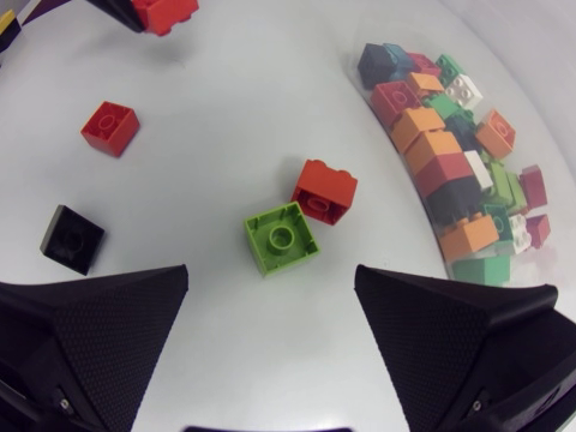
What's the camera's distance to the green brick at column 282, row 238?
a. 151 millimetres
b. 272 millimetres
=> a
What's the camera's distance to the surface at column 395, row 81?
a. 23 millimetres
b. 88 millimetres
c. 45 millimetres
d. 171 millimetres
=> d
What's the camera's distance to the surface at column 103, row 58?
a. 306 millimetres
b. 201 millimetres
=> b
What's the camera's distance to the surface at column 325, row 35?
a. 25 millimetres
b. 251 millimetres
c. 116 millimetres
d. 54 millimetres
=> b
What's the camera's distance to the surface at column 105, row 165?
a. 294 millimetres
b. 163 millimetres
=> b
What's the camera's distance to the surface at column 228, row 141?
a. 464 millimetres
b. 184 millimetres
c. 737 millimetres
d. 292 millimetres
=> b
